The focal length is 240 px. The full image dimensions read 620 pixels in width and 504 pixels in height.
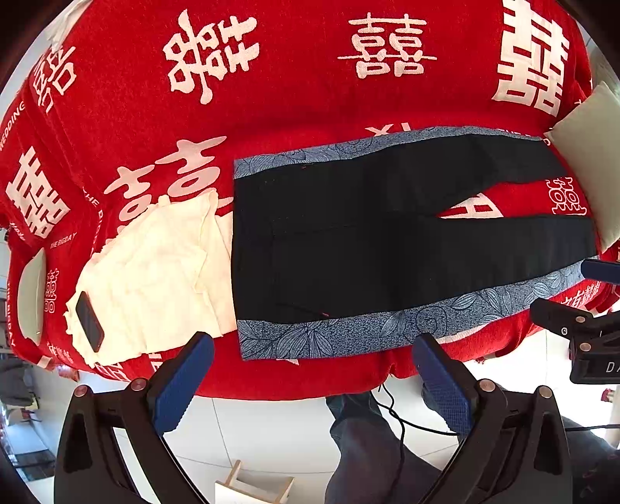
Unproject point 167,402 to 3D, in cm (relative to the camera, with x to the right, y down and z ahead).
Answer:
(-5.1, 5.1, 6.3)

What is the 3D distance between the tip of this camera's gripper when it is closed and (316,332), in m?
0.186

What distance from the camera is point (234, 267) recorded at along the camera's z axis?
338 mm

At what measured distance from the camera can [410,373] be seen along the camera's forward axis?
31.3 centimetres

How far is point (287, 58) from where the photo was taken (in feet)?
1.084

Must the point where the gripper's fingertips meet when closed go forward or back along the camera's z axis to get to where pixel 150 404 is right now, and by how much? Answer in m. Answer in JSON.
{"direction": "back", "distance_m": 0.075}

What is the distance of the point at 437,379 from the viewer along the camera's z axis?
0.076m

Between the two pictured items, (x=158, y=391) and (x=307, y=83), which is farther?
(x=307, y=83)

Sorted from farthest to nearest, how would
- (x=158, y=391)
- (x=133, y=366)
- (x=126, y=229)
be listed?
(x=126, y=229) > (x=133, y=366) > (x=158, y=391)

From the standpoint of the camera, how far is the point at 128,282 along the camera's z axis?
354 mm

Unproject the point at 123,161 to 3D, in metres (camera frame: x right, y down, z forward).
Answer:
(-0.484, -0.259, 0.431)

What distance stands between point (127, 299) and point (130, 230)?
0.169 m

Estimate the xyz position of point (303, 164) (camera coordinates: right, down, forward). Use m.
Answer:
(-0.011, -0.181, 0.417)

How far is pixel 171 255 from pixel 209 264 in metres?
0.088

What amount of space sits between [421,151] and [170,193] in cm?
54.5

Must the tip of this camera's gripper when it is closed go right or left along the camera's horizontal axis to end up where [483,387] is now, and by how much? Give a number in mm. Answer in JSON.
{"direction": "right", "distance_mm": 62}

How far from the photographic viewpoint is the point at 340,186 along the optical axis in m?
0.382

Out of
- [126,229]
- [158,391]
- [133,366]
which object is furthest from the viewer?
[126,229]

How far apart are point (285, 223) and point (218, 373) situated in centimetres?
25.5

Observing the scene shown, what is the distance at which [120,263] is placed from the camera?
1.232 ft

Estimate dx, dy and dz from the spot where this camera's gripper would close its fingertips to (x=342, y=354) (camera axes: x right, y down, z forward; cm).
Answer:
(4.5, 9.3, 17.0)

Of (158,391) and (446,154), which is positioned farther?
(446,154)

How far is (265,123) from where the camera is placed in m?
0.449

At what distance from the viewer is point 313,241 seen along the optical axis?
0.353m

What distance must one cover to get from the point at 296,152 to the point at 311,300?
11.63 inches

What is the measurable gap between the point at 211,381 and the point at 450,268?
1.325 ft

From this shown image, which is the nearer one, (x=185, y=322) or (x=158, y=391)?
(x=158, y=391)
